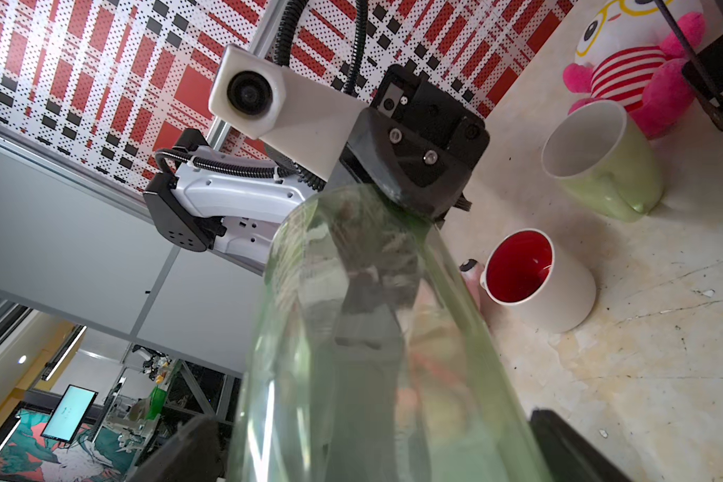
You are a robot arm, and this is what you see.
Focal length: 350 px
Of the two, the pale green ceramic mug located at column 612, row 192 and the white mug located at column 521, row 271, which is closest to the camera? The pale green ceramic mug
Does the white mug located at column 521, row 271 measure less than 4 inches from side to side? Yes
